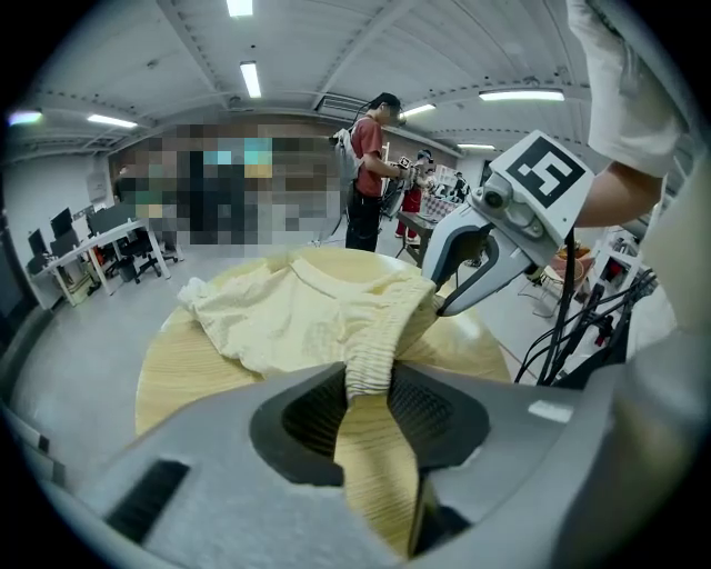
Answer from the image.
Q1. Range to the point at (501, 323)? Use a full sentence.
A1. In camera coordinates, the point at (501, 323) has a depth of 1393 mm.

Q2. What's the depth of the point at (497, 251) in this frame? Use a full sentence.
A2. The camera depth at the point at (497, 251) is 133 mm.

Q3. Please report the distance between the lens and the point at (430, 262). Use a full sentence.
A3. The point at (430, 262) sits 184 mm from the camera.

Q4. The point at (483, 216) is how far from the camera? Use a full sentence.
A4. From the look of it, the point at (483, 216) is 148 mm from the camera.

